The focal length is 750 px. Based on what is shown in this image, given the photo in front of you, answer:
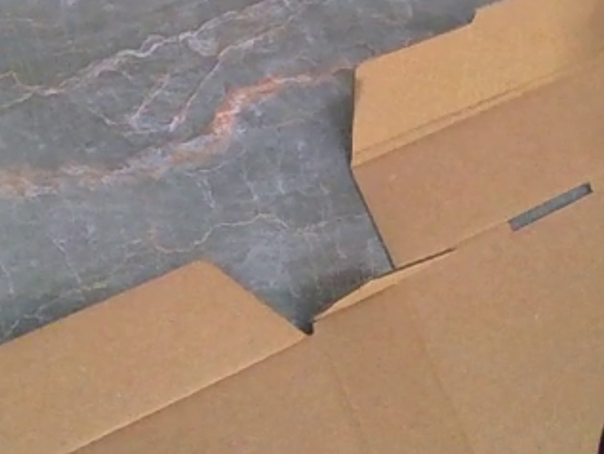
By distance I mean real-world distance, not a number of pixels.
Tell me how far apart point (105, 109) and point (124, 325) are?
7.1cm

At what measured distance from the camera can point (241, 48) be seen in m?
0.262

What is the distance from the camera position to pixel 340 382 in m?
0.258

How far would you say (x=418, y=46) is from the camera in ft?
0.863

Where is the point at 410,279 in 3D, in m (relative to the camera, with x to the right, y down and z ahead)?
(0.037, 0.018, 0.272)

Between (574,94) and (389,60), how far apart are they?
0.090 metres

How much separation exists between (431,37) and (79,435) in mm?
176

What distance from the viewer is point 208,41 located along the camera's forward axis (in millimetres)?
259

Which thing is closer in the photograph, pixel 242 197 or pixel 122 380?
pixel 122 380

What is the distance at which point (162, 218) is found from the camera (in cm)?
24.6

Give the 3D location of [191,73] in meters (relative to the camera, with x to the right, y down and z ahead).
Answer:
(-0.038, -0.053, 0.255)

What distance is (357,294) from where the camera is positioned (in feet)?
0.853

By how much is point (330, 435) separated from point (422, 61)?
131mm

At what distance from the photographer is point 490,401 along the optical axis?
0.275 meters

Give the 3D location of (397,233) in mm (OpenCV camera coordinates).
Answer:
(33, 2, 272)

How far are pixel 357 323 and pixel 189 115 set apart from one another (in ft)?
0.298

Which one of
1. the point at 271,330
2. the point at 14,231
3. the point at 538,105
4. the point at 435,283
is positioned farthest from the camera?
the point at 538,105

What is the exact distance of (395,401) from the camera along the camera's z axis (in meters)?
0.264

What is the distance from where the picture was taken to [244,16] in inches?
10.42

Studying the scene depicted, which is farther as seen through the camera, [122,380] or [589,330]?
[589,330]

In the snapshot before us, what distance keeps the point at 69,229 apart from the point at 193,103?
6.0 centimetres

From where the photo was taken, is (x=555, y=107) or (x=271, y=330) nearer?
(x=271, y=330)

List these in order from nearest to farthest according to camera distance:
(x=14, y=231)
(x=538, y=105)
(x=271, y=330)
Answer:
1. (x=14, y=231)
2. (x=271, y=330)
3. (x=538, y=105)
